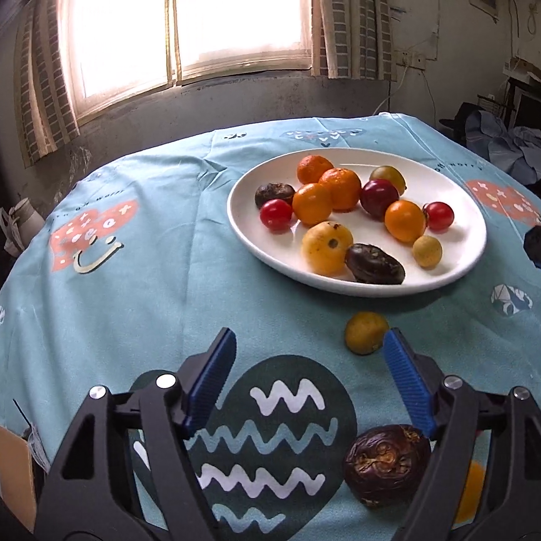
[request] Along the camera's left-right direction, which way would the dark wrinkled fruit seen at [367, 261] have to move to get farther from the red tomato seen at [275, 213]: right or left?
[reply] right
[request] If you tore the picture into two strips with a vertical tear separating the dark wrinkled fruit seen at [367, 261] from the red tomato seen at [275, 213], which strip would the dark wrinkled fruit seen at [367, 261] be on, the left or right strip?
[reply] right
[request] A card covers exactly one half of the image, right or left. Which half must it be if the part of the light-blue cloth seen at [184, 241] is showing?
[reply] right
